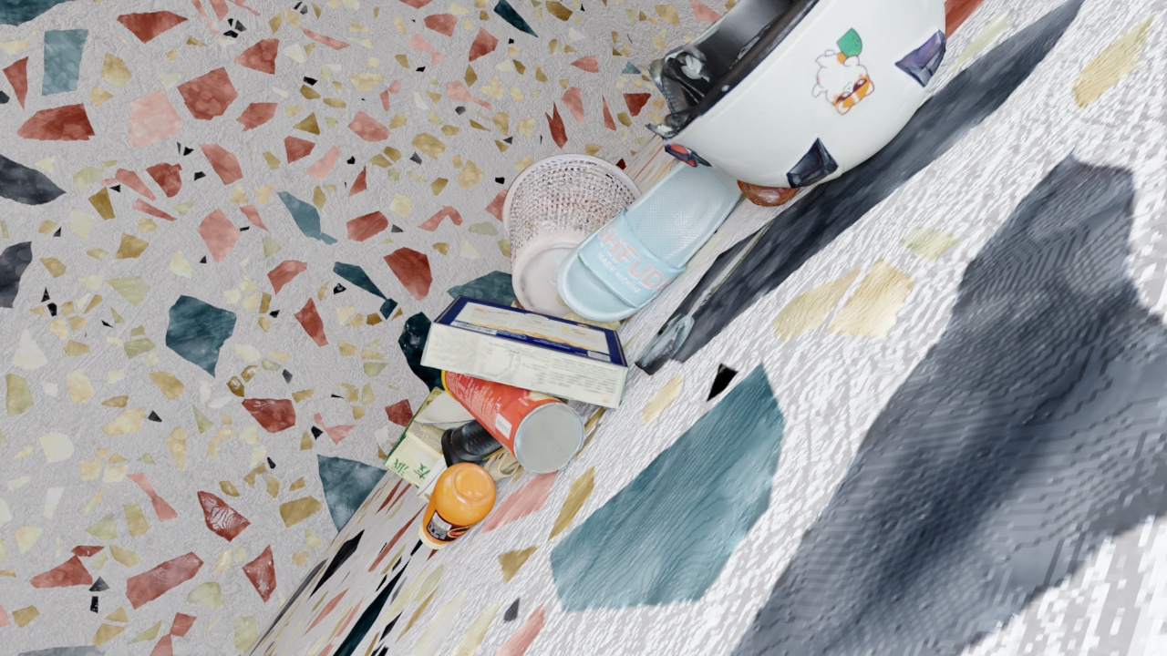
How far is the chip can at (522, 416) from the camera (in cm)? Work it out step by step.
Edge pixels: (444, 370), (551, 472)
Actual size across the view ≈ 14.6 cm
Size in the image = √((551 − 444)² + (472 − 370)²) = 148 px
Focal length ≈ 840 px
Distance = focal length × actual size / size in the image = 840 × 14.6 / 148 = 82.9 cm
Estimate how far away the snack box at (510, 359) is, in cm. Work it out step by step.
Edge pixels: (429, 329), (627, 374)
Actual size across the view ≈ 20.0 cm
Size in the image = √((627 − 429)² + (374 − 329)²) = 203 px
Distance = focal length × actual size / size in the image = 840 × 20.0 / 203 = 82.8 cm
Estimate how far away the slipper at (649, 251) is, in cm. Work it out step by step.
Edge pixels: (570, 308), (730, 178)
Actual size across the view ≈ 22.7 cm
Size in the image = √((730 − 570)² + (308 − 178)²) = 206 px
Distance = focal length × actual size / size in the image = 840 × 22.7 / 206 = 92.6 cm
